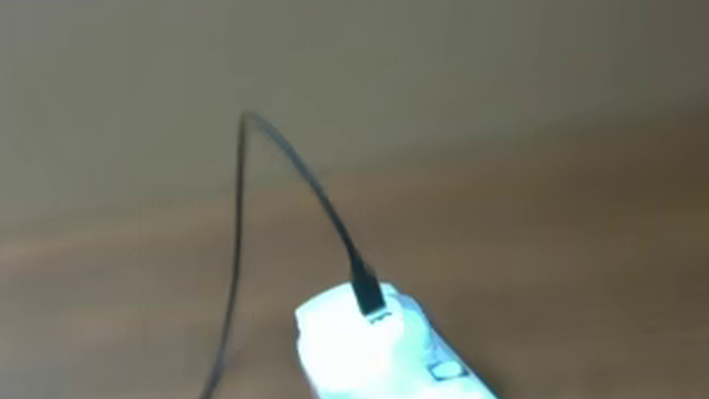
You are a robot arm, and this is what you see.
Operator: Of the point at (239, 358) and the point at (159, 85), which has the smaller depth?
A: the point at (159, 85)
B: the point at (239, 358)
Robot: B
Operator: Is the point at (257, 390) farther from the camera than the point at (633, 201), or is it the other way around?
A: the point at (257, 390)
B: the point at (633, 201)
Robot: B
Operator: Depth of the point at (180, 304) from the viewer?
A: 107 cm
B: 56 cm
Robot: B
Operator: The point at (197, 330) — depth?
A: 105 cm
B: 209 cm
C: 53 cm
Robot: C
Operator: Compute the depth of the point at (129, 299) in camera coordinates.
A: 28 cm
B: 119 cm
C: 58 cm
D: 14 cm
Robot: C
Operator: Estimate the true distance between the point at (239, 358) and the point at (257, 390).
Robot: 4 cm
